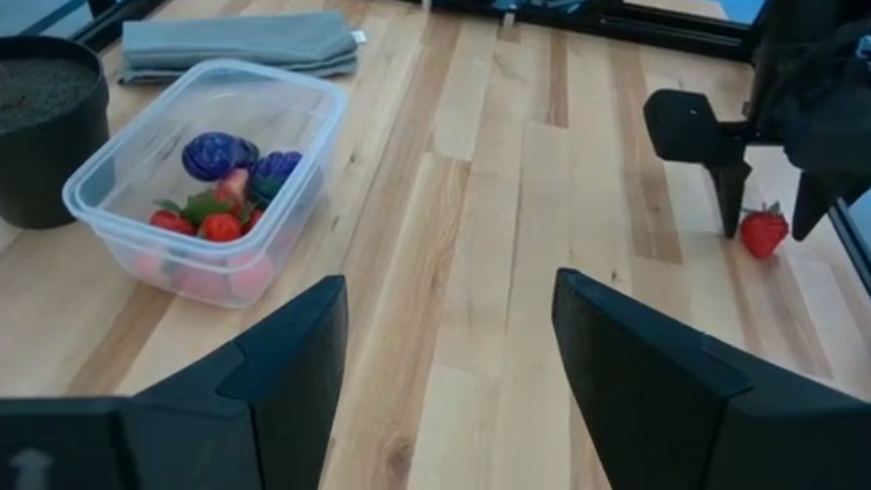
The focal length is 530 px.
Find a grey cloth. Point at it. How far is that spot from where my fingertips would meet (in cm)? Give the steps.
Where the fingertips would meet: pixel (448, 295), depth ≈ 11.0 cm
Grey cloth: pixel (302, 44), depth ≈ 56.6 cm
Forward = object depth − fingertip depth = 56.6 − 11.0 = 45.6 cm
Right of the fingertips ≈ -11.5 cm
Down from the fingertips ≈ -19.2 cm
Total distance = √(forward² + right² + down²) = √(45.6² + (-11.5)² + (-19.2)²) = 50.8 cm
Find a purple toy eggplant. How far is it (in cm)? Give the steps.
Pixel: (217, 152)
Edge pixels: (210, 133), (227, 173)
Span in pixels = √((227 − 210)² + (173 − 133)²) = 43 px
Physical span ≈ 3.3 cm
Depth = focal length × physical span ÷ span in pixels = 530 × 3.3 ÷ 43 = 40.7 cm
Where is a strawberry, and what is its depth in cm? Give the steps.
Pixel: (761, 228)
Edge pixels: (757, 211), (772, 252)
Span in pixels = √((772 − 757)² + (252 − 211)²) = 44 px
Physical span ≈ 3.4 cm
Depth = focal length × physical span ÷ span in pixels = 530 × 3.4 ÷ 44 = 41.0 cm
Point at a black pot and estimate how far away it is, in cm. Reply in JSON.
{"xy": [15, 165], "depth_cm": 32.4}
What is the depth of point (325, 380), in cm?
8.6
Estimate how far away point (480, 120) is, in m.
0.520
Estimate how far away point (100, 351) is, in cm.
31.7
